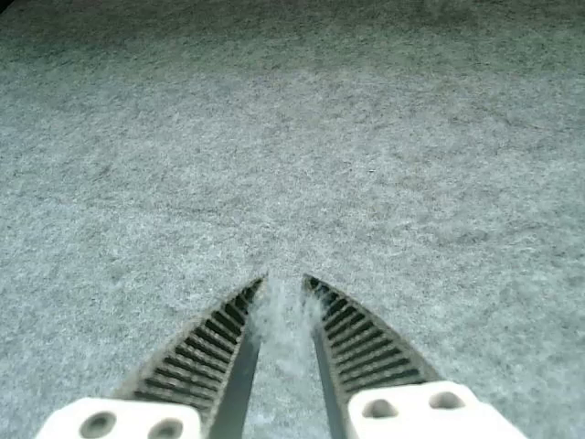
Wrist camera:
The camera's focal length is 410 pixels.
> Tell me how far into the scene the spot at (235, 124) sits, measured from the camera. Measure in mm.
It's roughly 284 mm from the lens.
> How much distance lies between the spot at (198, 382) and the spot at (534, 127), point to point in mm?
My estimate is 236 mm.
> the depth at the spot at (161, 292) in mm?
Close to 216 mm.
